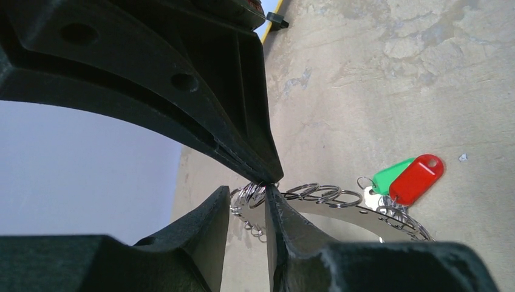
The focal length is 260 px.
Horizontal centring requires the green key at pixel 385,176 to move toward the left.
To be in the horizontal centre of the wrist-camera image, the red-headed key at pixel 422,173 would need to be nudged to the left.
